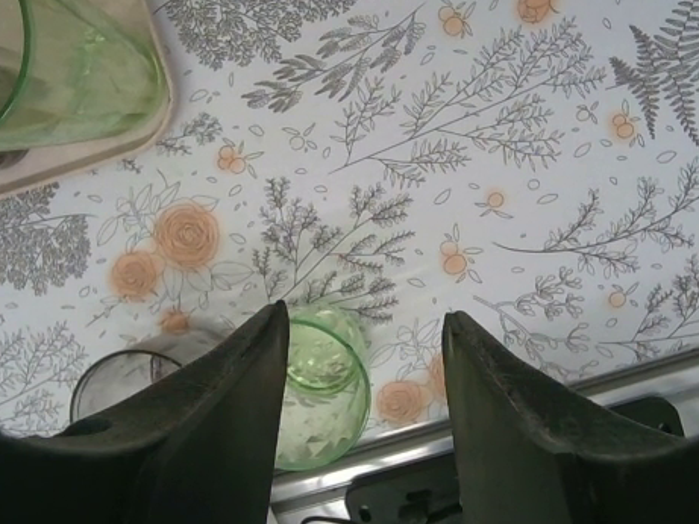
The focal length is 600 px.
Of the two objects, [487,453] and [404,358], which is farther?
[404,358]

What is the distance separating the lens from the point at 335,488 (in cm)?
37.0

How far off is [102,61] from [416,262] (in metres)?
0.188

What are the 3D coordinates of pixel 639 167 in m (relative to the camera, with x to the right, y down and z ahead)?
(0.159, -0.052, 0.319)

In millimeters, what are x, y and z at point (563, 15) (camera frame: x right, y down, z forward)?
(115, -132, 310)

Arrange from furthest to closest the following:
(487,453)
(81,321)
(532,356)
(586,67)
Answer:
1. (81,321)
2. (532,356)
3. (586,67)
4. (487,453)

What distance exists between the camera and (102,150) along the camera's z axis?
347 millimetres

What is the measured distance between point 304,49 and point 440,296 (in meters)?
0.159

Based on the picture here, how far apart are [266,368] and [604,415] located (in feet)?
0.209

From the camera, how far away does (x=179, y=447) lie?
2.66 inches

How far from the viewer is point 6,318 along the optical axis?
37.5 centimetres

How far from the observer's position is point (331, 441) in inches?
11.62

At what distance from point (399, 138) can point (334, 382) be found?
0.147 metres

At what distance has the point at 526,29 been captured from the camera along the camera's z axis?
314 millimetres

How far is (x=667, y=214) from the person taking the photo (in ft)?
1.052

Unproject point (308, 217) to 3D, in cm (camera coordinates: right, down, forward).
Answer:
(-2.3, -2.6, 34.3)

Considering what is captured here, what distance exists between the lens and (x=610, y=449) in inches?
2.50

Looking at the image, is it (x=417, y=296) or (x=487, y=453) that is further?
(x=417, y=296)

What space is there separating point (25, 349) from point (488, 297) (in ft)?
0.938

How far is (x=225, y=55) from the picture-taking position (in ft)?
1.095

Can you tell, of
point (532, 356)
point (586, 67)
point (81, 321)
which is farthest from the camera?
point (81, 321)

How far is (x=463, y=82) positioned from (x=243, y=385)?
0.264 m
